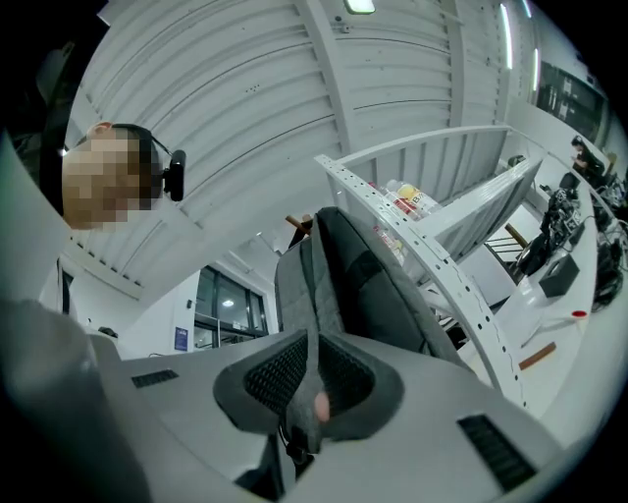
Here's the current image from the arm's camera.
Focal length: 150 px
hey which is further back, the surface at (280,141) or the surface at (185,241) the surface at (185,241)
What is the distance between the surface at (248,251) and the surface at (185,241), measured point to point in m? 2.47 m
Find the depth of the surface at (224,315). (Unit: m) 3.73 m
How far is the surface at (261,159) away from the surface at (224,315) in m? 4.25 m
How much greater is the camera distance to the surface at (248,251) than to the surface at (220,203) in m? 2.51 m
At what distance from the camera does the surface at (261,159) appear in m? 1.22 m
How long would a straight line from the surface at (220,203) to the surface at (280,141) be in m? 0.87 m
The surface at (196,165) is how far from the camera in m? 1.02 m
